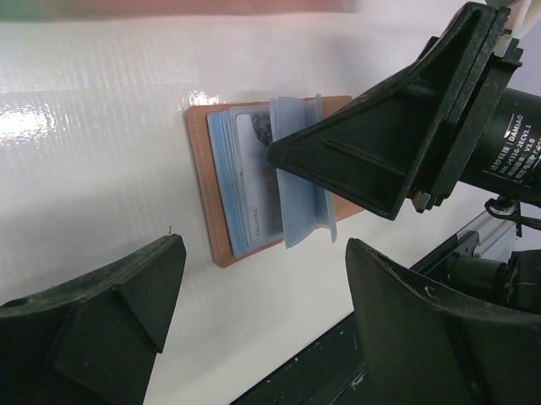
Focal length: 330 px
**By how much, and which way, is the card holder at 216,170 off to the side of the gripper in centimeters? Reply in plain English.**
I'd say 3.3 cm left.

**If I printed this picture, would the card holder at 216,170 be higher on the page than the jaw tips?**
Yes.

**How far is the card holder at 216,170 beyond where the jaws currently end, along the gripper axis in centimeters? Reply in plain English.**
6.6 cm in the pointing direction.

